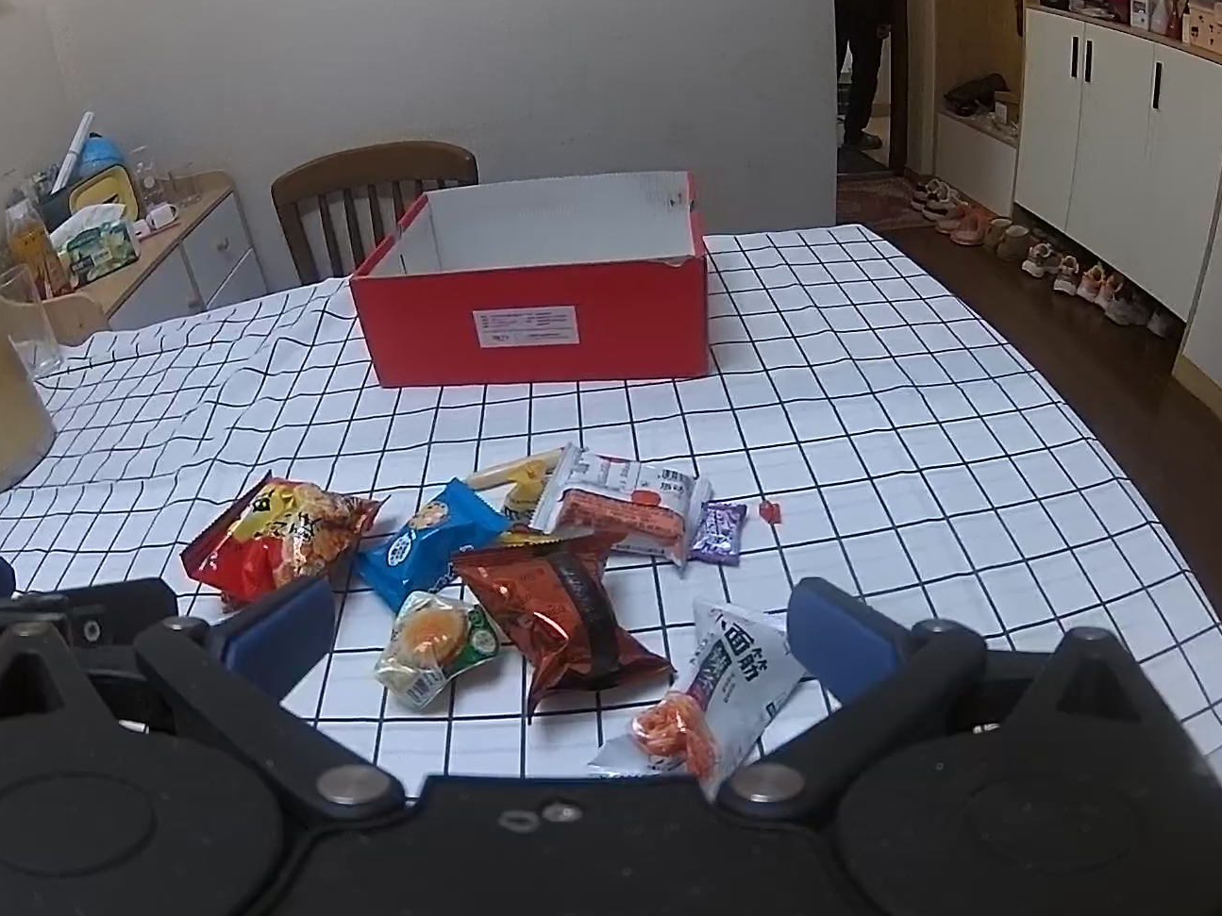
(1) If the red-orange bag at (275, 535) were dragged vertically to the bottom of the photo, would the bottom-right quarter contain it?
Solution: no
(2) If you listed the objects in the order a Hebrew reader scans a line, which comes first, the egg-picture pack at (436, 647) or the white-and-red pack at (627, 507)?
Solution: the white-and-red pack
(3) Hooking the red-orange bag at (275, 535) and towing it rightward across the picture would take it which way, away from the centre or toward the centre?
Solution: toward the centre
